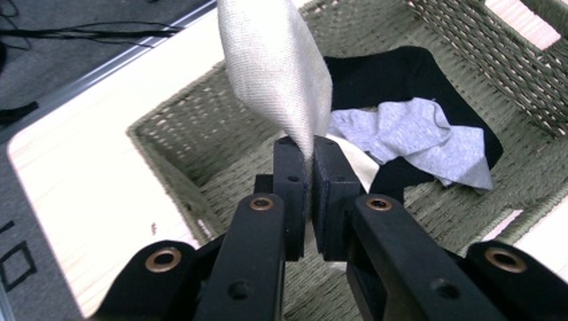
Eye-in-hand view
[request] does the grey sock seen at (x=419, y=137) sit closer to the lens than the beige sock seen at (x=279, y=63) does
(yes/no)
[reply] No
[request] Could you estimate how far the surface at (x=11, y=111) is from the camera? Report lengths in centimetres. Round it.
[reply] 108 centimetres
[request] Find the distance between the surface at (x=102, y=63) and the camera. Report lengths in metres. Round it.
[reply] 1.18 metres
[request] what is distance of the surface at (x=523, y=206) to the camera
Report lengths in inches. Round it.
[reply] 9 inches
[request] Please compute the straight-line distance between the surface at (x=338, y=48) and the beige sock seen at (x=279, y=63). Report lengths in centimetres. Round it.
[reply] 31 centimetres
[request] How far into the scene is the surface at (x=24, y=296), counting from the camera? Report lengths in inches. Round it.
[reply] 37 inches
